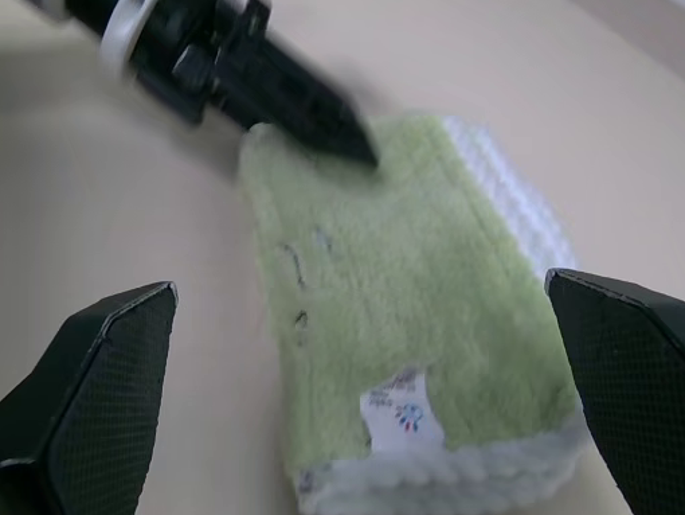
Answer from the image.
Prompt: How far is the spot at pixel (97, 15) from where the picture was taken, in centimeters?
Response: approx. 21.2 cm

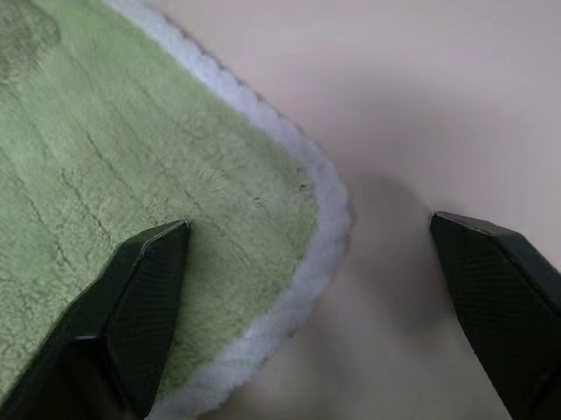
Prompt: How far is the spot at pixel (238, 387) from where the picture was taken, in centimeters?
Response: approx. 8.2 cm

